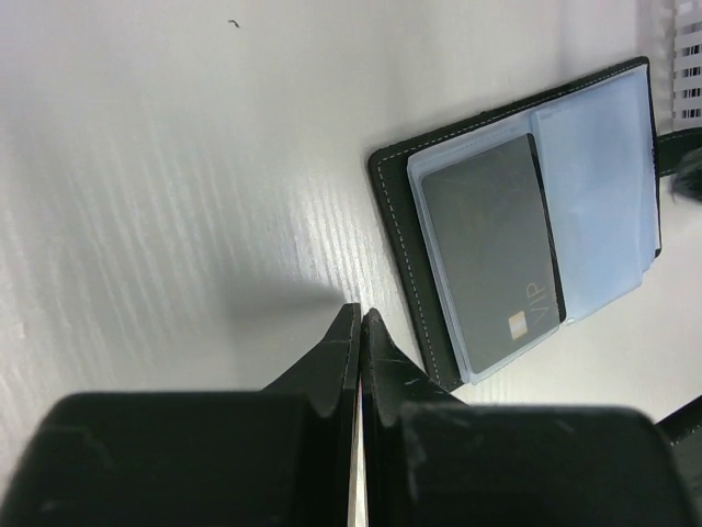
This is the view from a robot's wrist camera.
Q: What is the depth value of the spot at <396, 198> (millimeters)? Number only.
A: 151
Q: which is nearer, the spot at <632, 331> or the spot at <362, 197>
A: spot at <362, 197>
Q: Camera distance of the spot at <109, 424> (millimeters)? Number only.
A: 33
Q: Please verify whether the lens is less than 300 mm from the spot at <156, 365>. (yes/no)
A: yes
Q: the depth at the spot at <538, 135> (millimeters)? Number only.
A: 171
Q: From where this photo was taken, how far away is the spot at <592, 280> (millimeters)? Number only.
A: 202
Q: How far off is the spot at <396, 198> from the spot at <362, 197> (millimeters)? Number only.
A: 12
